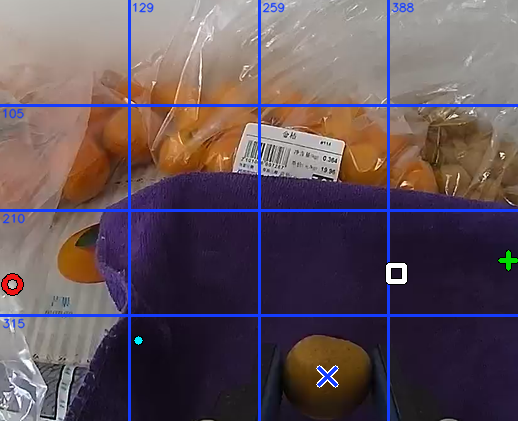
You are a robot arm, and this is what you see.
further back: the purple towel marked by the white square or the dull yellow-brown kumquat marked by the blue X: The purple towel
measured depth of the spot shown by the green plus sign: 17.5 centimeters
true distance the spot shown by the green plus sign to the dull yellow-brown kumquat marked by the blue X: 14.0 centimeters
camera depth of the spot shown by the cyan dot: 11.9 centimeters
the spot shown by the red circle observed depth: 13.3 centimeters
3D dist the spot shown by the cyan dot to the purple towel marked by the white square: 12.1 centimeters
